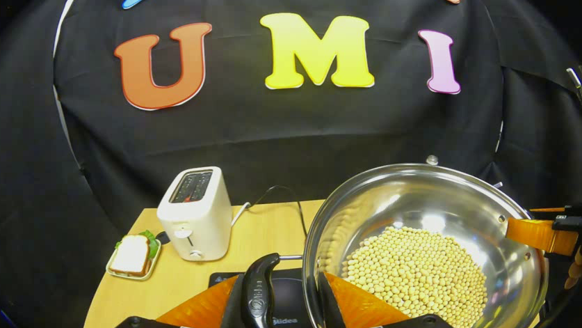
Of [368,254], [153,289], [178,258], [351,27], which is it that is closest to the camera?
[368,254]

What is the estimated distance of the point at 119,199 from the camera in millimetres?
629

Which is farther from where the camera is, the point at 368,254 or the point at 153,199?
the point at 153,199

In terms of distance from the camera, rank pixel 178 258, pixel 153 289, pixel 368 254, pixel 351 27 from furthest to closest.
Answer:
pixel 351 27 → pixel 178 258 → pixel 153 289 → pixel 368 254

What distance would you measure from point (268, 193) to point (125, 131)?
0.52 m

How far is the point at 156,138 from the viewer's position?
1.900ft

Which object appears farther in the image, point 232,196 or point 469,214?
point 232,196

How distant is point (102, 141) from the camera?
53.0 centimetres

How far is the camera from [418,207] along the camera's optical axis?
0.764 ft

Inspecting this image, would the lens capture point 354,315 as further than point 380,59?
No

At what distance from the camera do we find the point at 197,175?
481mm

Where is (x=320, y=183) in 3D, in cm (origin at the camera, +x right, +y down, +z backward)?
(10.2, 7.4, -74.8)

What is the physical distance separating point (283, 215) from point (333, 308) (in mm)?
485

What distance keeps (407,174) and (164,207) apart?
0.40 m

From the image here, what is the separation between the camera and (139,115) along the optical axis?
53.5 centimetres

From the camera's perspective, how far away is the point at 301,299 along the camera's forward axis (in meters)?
0.30

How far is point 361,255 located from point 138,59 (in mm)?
727

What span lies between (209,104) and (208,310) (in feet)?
1.99

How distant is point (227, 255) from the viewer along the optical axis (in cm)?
43.0

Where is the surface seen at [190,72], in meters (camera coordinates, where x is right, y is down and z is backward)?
(-0.274, -0.294, -0.523)

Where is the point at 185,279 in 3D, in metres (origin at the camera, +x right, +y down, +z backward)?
(-0.213, 0.258, -0.352)

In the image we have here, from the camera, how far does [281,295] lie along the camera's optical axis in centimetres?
30.7

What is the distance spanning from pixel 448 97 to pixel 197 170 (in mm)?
848
